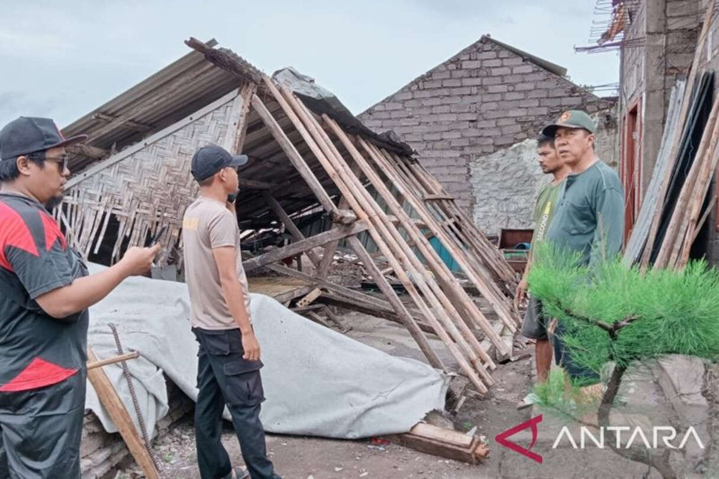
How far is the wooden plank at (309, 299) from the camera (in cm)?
678.1
